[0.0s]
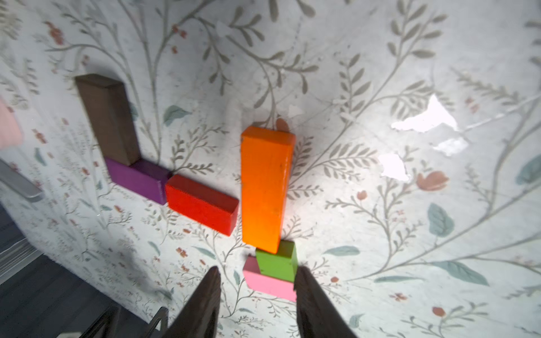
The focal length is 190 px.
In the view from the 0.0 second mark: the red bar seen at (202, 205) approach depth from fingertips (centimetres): 6
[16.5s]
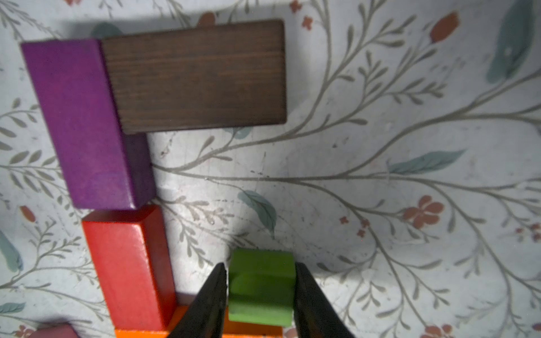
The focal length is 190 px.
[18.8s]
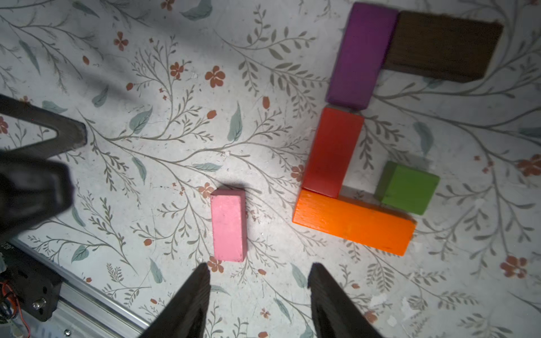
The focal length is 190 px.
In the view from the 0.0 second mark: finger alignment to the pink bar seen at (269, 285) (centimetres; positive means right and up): (1, -8)
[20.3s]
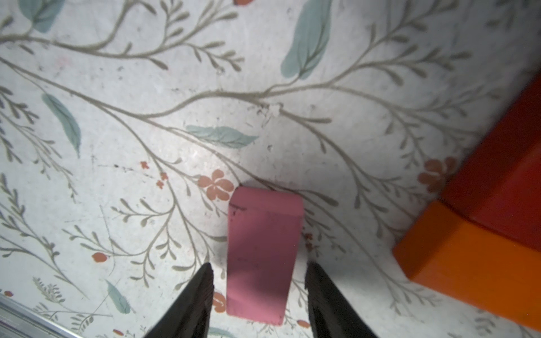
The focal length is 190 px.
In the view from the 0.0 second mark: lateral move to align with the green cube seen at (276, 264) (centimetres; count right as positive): 1
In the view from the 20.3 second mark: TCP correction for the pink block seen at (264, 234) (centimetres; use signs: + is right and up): (0, 3)
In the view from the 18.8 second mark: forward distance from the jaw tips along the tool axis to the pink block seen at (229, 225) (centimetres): 7
